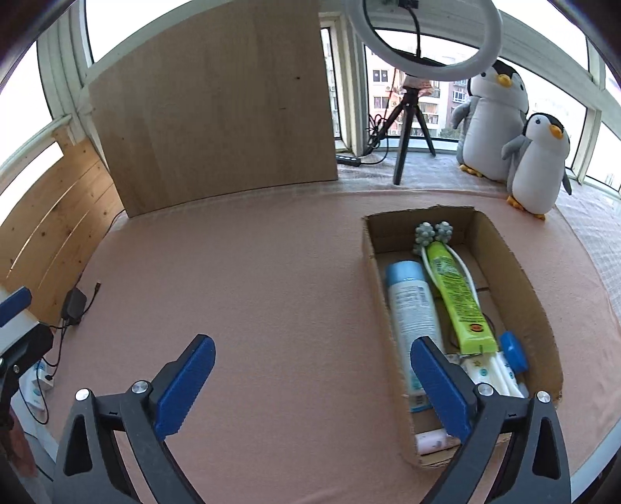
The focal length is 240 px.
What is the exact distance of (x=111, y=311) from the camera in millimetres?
306

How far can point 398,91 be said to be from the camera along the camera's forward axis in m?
0.344

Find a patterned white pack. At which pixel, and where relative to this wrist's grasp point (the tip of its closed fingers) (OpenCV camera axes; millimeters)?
[490,368], offset (156, 50, 24)

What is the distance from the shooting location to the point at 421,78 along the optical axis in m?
0.280

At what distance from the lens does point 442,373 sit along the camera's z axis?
2.87 inches

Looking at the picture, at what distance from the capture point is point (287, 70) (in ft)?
0.981

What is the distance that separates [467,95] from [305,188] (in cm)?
46.0

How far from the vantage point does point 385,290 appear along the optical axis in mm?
268

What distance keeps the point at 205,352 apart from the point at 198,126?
44.4 cm

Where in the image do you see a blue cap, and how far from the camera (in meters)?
(405, 272), 0.240 meters

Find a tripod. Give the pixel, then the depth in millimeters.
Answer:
(406,123), 353 millimeters

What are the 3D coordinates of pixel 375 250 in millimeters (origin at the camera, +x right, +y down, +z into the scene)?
(82, -24, 299)

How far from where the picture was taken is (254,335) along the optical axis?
0.846ft

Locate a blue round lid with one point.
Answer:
[513,351]

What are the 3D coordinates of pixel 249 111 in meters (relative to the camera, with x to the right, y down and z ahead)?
(-0.110, -0.281, 0.350)

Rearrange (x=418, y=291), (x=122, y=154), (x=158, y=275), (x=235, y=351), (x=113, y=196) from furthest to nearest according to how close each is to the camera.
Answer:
(x=113, y=196)
(x=122, y=154)
(x=158, y=275)
(x=235, y=351)
(x=418, y=291)

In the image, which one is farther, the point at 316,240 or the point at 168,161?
the point at 168,161

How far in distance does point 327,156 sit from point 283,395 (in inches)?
15.25

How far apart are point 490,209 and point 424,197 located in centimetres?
13.4

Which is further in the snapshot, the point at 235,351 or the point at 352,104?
the point at 352,104

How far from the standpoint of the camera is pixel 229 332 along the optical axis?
0.264 meters

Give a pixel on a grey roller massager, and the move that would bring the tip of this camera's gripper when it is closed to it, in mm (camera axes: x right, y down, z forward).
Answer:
(432,233), offset (143, -79, 127)

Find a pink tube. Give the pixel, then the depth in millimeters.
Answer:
[432, 442], 140 millimeters
